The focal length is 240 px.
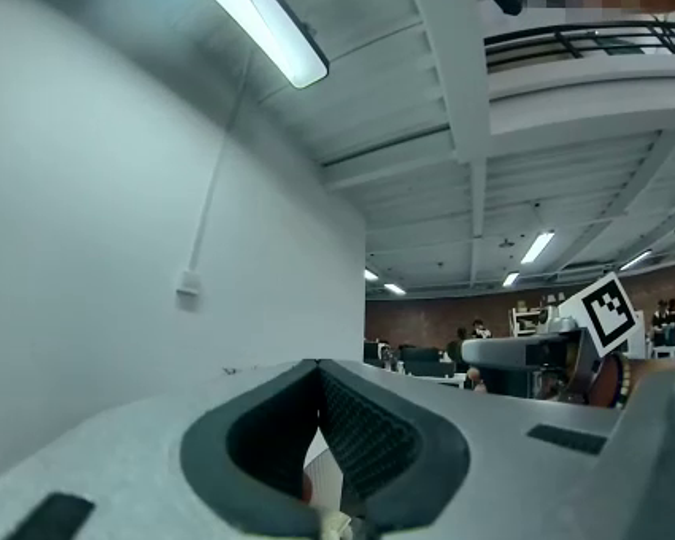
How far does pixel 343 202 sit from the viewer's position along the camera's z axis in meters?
2.471

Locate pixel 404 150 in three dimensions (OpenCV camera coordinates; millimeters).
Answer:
(549, -944, 1739)

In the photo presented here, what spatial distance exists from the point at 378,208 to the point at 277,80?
1.923m

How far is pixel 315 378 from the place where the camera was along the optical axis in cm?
10.4

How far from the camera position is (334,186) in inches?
80.94

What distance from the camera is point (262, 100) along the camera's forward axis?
1.349 meters

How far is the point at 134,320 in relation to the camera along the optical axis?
707 mm

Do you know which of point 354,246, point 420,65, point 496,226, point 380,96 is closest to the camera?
point 420,65

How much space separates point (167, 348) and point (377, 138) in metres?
1.929

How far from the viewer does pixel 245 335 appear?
1195 mm

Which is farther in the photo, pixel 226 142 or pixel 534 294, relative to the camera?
pixel 534 294

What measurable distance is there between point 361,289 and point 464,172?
161.2 cm

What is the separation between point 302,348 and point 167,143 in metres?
1.473

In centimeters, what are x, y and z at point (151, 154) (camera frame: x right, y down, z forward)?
(-78.0, -47.5, 75.9)

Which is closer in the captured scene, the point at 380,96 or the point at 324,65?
the point at 324,65

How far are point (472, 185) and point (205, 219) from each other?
7.304 feet

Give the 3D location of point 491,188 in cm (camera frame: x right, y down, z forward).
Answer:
(167.0, -83.6, 226.1)

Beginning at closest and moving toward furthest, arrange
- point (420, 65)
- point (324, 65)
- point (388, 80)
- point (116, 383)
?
point (116, 383)
point (324, 65)
point (420, 65)
point (388, 80)

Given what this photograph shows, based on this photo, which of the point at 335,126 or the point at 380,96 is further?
the point at 335,126

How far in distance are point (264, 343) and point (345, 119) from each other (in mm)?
1613

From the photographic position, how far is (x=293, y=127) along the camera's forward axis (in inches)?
63.54

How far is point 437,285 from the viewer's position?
5.443 metres

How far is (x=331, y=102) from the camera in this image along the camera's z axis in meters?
1.382
